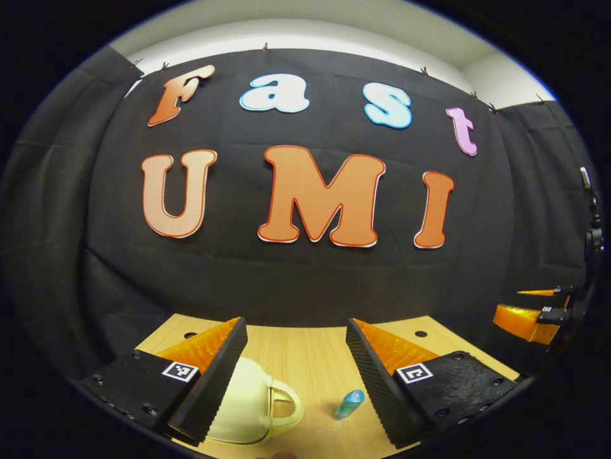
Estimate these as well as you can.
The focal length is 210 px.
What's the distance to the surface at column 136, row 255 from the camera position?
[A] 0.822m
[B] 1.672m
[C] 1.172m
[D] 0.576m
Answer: [D]
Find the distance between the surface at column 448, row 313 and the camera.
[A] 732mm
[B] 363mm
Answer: [A]
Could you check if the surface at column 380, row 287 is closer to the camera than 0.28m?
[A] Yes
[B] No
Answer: [B]
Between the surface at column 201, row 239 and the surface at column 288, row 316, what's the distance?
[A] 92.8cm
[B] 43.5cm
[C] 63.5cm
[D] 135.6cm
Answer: [B]
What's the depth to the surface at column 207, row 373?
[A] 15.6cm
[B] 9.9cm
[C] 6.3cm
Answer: [C]
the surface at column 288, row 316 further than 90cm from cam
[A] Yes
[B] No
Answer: [B]
